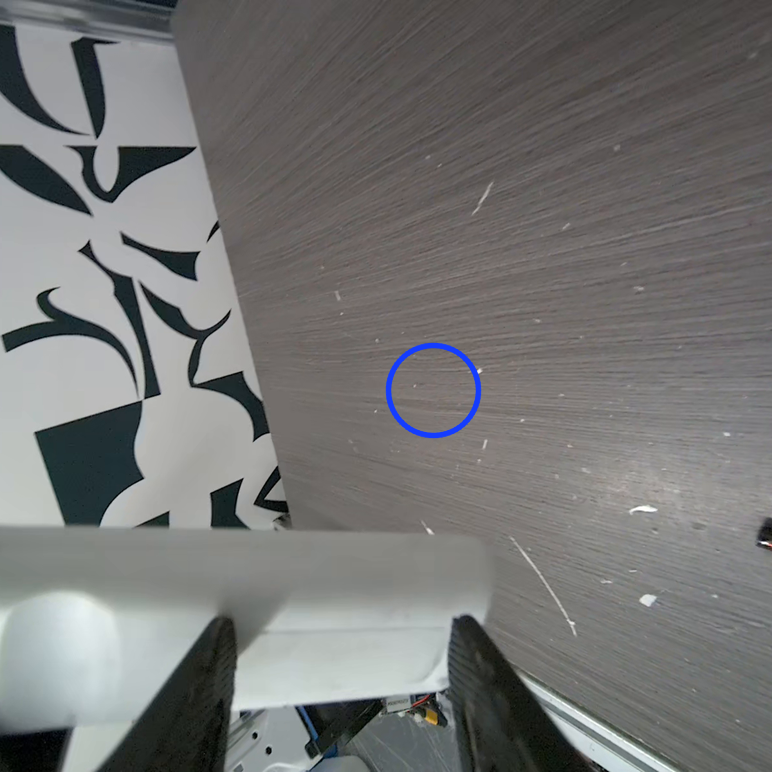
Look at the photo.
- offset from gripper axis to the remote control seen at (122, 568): left: 45 mm / up: 16 mm
